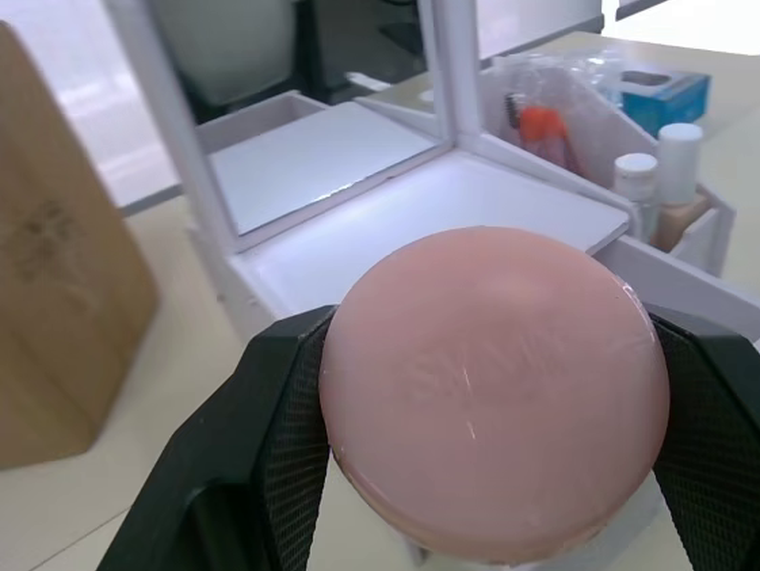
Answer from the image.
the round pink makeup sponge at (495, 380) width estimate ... 5.1 cm
